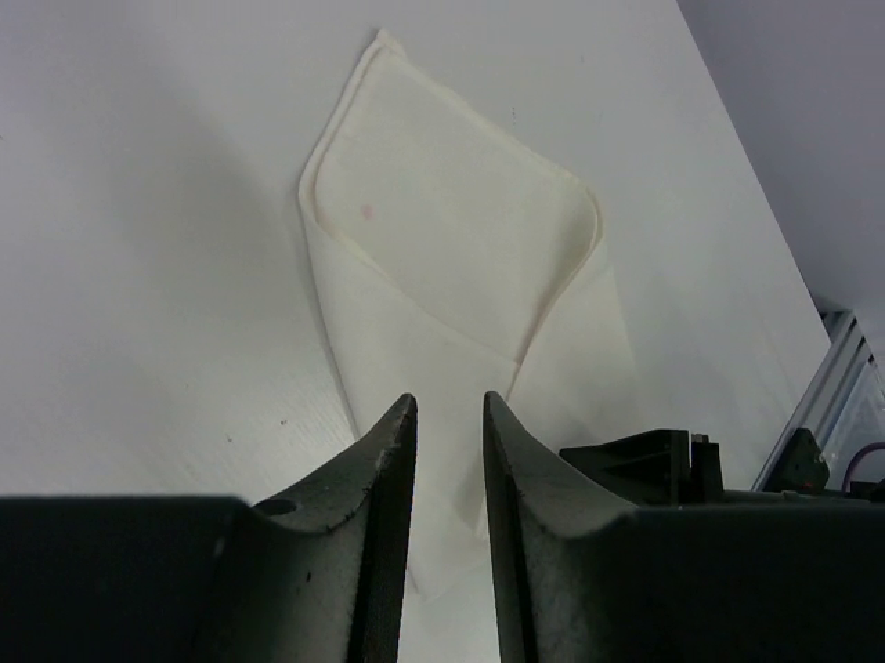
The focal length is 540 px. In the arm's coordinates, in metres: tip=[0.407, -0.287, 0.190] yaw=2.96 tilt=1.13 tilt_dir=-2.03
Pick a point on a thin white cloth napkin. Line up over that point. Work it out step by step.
Thin white cloth napkin: at (459, 256)
Spot straight below the gripper: (285, 415)
Gap right in the picture ≈ 0.112 m
Gap up in the picture ≈ 0.109 m
Picture right, in the arm's axes = (cos(yaw), sin(yaw)) = (cos(2.96), sin(2.96)) = (-0.984, 0.181)
Picture up, in the arm's axes = (-sin(yaw), cos(yaw)) = (-0.181, -0.984)
Move = gap right × picture right + gap up × picture up = 0.112 × (-0.984, 0.181) + 0.109 × (-0.181, -0.984) = (-0.130, -0.087) m
Target = tip + move = (0.407, -0.287) + (-0.130, -0.087) = (0.277, -0.374) m
Distance to move = √((-0.130)² + (-0.087)²) = 0.156 m
Lined up already (within 0.02 m)? 0.156 ≥ 0.02, so no
